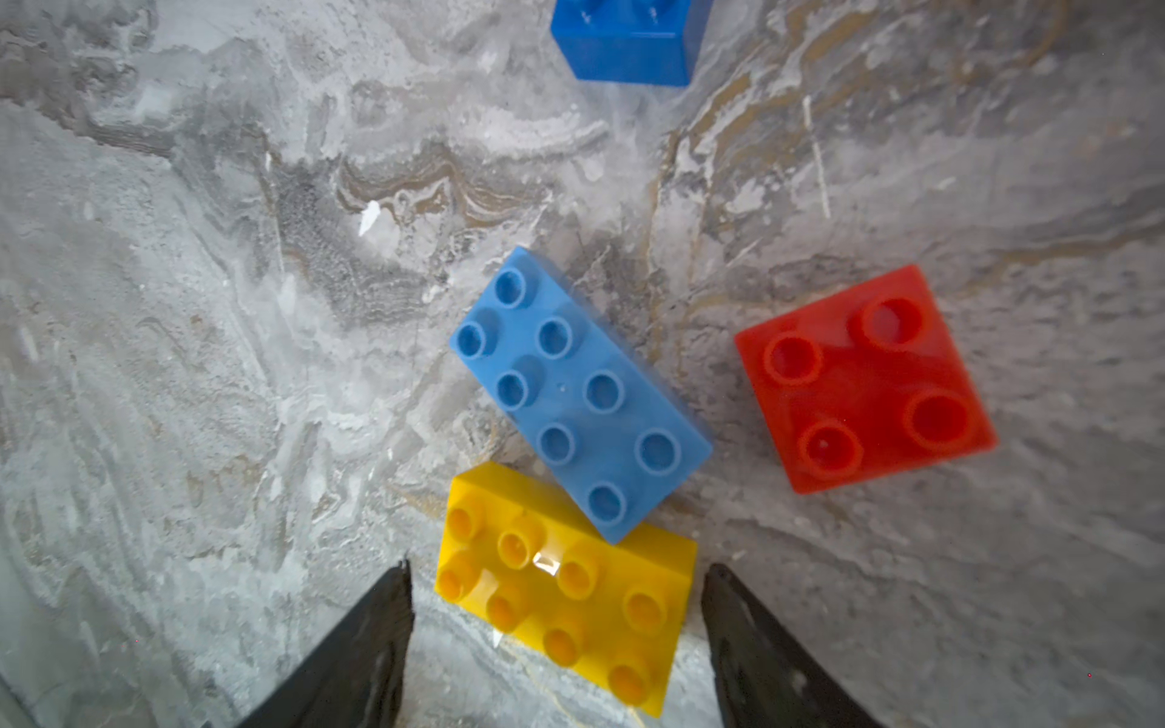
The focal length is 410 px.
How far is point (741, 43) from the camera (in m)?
0.098
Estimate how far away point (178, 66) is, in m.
0.191
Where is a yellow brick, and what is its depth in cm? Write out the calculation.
Location: (601, 617)
Edges: (443, 538), (680, 631)
Size in pixels = √((680 - 443)² + (631 - 538)²) = 255 px
Physical size ≈ 6.3 cm
Depth = focal length × physical size / size in pixels = 410 × 6.3 / 255 = 10.1 cm
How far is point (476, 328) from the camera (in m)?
0.106
